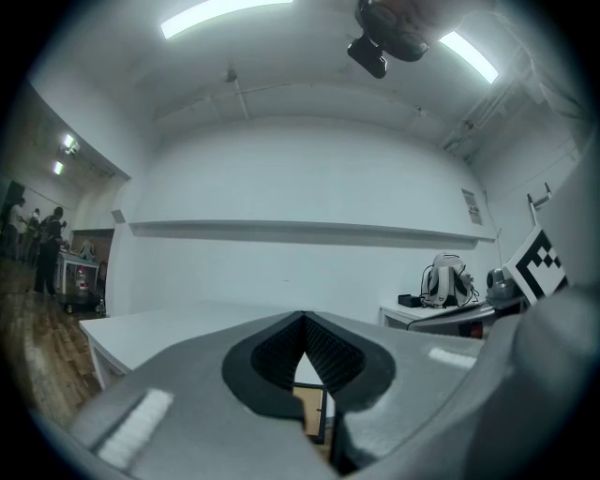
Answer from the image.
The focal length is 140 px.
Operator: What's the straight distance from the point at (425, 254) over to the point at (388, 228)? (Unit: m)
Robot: I get 0.572 meters.
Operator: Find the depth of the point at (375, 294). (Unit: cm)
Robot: Somewhere near 112.3 centimeters.
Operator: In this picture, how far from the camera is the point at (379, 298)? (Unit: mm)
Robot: Roughly 1117 millimeters from the viewpoint.
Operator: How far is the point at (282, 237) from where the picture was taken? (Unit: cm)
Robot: Approximately 123.0 centimeters.
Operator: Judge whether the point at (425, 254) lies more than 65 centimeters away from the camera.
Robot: Yes.
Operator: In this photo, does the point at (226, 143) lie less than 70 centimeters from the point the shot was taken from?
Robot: No.
